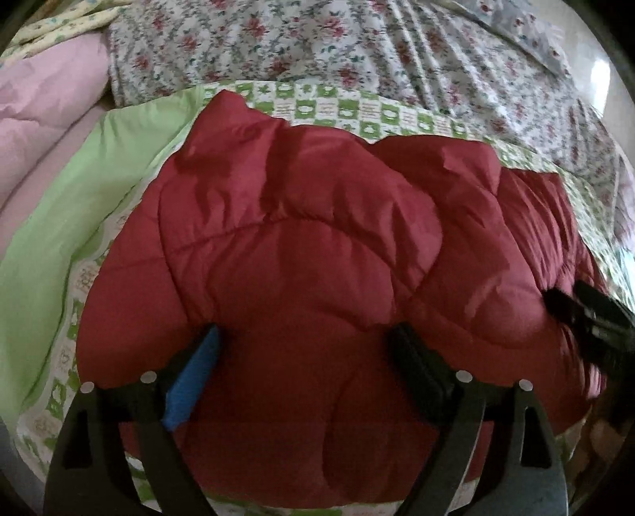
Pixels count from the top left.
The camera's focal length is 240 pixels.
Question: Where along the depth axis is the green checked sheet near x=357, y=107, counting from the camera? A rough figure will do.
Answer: roughly 0.35 meters

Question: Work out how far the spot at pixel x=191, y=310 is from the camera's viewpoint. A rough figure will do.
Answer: roughly 0.12 meters

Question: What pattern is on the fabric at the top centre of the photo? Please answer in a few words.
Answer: A floral print

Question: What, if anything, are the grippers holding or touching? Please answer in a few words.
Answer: A red quilted fabric item

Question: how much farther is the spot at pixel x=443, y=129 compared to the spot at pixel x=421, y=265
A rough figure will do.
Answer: roughly 0.22 meters

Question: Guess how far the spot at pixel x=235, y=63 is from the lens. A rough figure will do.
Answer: roughly 0.35 meters

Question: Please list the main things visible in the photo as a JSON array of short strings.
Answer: ["red quilted fabric item", "floral fabric", "green and white checked fabric", "plain light green fabric", "pink fabric", "pale yellow patterned fabric", "black gripper jaws"]

